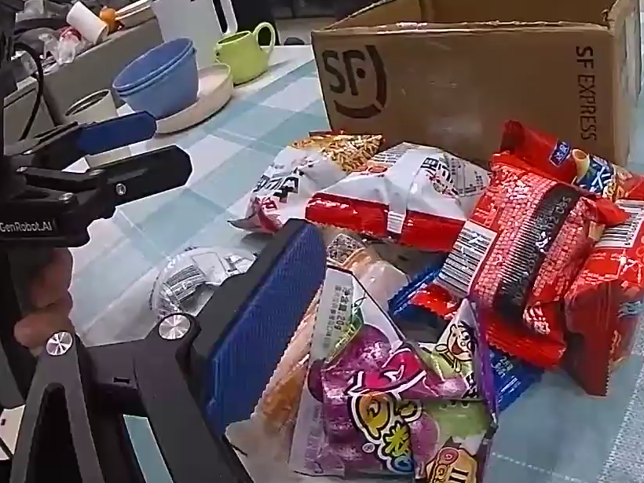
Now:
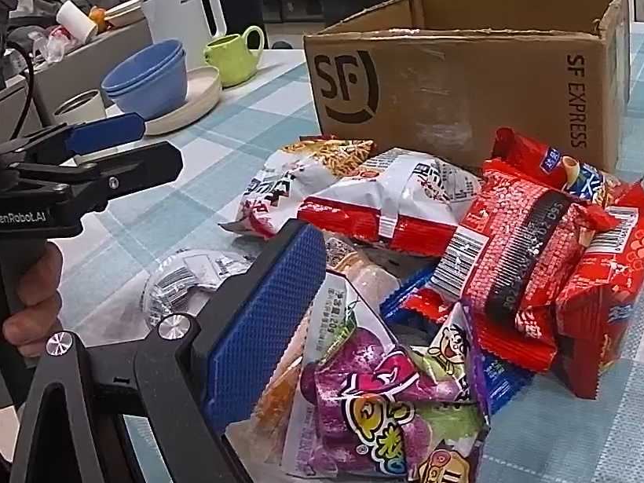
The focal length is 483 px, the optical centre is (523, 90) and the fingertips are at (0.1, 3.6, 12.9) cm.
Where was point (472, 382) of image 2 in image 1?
[480, 380]
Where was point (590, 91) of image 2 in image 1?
[600, 82]
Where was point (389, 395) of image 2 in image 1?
[395, 393]
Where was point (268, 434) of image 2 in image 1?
[275, 432]
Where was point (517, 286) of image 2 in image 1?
[525, 281]
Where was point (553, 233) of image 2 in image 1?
[561, 228]
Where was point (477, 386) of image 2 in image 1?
[485, 384]
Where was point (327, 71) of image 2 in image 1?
[335, 66]
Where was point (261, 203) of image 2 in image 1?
[271, 200]
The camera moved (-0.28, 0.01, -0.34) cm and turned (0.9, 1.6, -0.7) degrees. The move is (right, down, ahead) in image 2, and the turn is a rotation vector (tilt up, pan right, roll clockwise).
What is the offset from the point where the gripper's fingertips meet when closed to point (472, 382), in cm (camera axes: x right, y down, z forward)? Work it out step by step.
Same point in image 1: (480, 380)
Lens distortion: too large to triangulate
Estimated depth ≈ 16.3 cm
Right of the camera ≈ -2.0 cm
Down from the camera ≈ 11.4 cm
From the fingertips = (right, down, depth) - fingertips = (-2.0, 11.4, 16.3) - (0.1, 3.6, 12.9) = (-2.1, 7.8, 3.4) cm
Is that point where the fingertips would close? no
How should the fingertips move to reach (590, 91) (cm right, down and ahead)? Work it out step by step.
Same point in image 1: (600, 82)
Lens distortion: small
With the camera's turn undone = (600, 82) rotated by (-0.9, -1.6, 0.7) degrees = (586, 90)
Shift in x = 586 - 590 = -4 px, too small to triangulate
Estimated depth ≈ 27.8 cm
Right of the camera = (x - centre x) · depth / focal length = (590 - 523) · 27.8 / 483 = 3.9 cm
Down from the camera = (y - centre y) · depth / focal length = (91 - 90) · 27.8 / 483 = 0.1 cm
From the fingertips = (right, down, depth) - fingertips = (3.9, 0.1, 27.8) - (0.1, 3.6, 12.9) = (3.8, -3.5, 14.9) cm
Is that point where the fingertips would close? no
